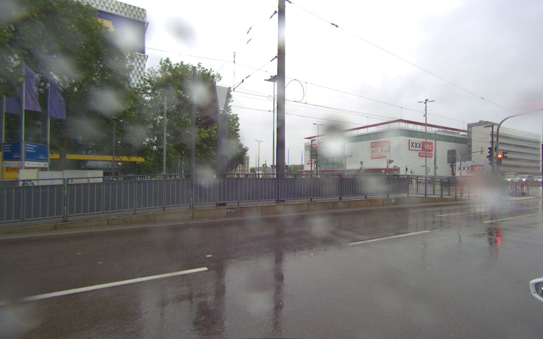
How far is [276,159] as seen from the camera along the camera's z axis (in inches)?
384

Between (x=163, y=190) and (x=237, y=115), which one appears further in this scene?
(x=237, y=115)

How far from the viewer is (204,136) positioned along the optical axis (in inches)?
1353

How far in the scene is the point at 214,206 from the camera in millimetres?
8005

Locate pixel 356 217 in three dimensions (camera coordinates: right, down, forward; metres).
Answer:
(3.28, 1.76, 10.98)

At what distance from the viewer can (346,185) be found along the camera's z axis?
11.0 m

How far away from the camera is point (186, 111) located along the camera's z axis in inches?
1397

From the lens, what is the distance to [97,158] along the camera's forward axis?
49.2m

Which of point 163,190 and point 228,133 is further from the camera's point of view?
point 228,133

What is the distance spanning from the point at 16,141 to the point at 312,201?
28407mm

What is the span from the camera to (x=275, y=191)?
30.3 feet

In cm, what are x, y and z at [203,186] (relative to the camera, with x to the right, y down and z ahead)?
(-200, 41, 795)

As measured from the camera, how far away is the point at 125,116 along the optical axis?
31.0 metres

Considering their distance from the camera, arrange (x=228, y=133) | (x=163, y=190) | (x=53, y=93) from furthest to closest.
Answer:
(x=228, y=133) > (x=53, y=93) > (x=163, y=190)

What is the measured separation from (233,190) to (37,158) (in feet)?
90.3

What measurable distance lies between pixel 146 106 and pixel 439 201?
34.7m

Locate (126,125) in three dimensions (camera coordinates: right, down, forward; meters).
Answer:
(-16.24, -4.96, 30.84)

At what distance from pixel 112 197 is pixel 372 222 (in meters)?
9.50

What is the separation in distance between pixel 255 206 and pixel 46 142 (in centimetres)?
2884

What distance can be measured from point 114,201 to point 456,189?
16282mm

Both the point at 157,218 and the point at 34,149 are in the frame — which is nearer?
the point at 157,218

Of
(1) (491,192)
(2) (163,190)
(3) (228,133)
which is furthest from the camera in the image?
(3) (228,133)

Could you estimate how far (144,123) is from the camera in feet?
108
